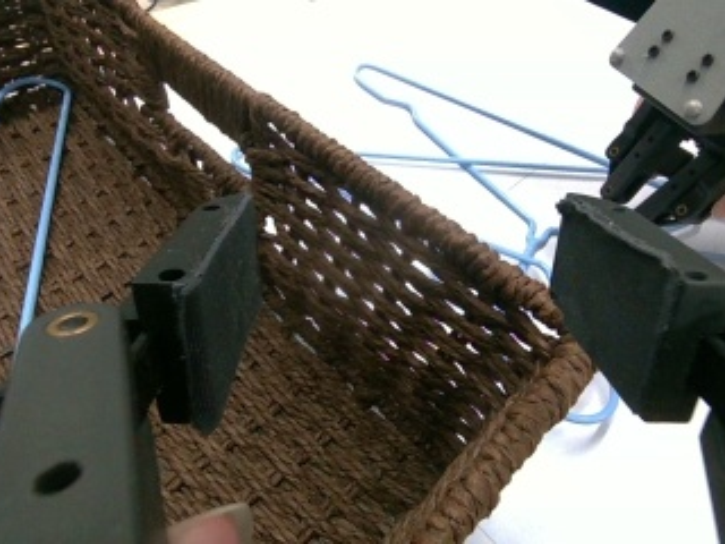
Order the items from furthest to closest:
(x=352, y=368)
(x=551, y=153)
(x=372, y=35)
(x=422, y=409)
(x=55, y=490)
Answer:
(x=372, y=35), (x=551, y=153), (x=352, y=368), (x=422, y=409), (x=55, y=490)

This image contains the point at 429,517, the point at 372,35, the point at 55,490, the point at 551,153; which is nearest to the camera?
the point at 55,490

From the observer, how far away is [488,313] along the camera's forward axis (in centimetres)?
14.6

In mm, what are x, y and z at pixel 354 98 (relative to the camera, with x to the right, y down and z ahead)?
(-6, -139, 396)

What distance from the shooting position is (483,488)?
97mm

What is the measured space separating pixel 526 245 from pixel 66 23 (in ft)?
1.012

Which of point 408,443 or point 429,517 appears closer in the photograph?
point 429,517

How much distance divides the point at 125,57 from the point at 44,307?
0.132m

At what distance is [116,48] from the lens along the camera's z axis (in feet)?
0.840

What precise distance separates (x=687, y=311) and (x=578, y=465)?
177mm

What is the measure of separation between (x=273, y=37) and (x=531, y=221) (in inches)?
11.35

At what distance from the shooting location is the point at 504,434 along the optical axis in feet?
0.344

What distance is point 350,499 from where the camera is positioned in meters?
0.202

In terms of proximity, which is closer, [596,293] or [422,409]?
[596,293]

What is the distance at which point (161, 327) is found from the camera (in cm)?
7.7

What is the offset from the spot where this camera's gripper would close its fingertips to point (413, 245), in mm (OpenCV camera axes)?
(9, -4, 51)

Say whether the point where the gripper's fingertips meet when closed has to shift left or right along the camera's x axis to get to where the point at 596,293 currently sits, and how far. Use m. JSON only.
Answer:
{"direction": "right", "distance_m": 0.039}

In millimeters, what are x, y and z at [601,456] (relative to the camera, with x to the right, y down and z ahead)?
(113, 87, 228)

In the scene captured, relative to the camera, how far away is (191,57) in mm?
205

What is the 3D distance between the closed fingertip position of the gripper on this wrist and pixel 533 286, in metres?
0.047

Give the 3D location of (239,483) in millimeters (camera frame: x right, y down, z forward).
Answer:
(-50, 87, 202)

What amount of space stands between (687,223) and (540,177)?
0.399 feet

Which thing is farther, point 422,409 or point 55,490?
point 422,409

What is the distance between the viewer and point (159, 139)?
0.862ft

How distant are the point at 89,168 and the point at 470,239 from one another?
0.267 metres

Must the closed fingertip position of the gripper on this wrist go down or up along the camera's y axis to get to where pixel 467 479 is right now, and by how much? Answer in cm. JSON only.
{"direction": "down", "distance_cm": 4.6}

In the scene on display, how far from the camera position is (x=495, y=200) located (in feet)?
1.099
